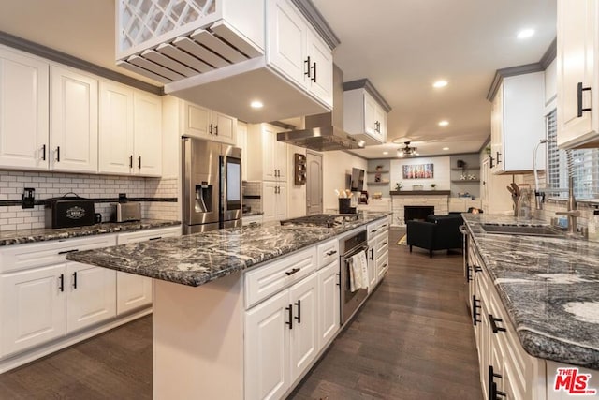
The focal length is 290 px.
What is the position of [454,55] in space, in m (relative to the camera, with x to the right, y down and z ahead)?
(1.52, -1.41, 2.82)

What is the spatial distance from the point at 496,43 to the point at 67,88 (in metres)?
3.89

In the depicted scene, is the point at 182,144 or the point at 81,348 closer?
the point at 81,348

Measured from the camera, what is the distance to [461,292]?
3465 mm

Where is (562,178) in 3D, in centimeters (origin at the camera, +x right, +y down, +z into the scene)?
(243, -20, 267)

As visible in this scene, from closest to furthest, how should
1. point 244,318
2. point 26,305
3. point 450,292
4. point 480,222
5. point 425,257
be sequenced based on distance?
point 244,318 → point 26,305 → point 480,222 → point 450,292 → point 425,257

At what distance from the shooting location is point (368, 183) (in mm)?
10750

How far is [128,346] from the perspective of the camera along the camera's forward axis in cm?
234

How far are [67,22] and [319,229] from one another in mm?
2422

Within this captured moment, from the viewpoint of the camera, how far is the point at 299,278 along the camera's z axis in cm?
176

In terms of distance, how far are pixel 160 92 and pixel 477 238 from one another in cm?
350

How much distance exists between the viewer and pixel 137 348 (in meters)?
2.30

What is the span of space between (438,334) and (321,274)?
1.30 meters

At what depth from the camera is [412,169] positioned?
10.1m

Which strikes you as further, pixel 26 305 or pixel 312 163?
pixel 312 163

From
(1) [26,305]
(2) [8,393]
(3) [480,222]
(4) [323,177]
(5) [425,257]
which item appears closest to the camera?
(2) [8,393]

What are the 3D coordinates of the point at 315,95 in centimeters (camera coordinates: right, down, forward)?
(12, -80, 220)

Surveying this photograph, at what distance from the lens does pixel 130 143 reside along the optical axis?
122 inches

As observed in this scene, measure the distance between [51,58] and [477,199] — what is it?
10168 mm

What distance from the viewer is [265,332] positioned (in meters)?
1.42

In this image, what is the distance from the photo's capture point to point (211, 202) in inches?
136

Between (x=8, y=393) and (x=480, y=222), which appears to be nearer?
(x=8, y=393)

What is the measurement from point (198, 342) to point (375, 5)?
242cm
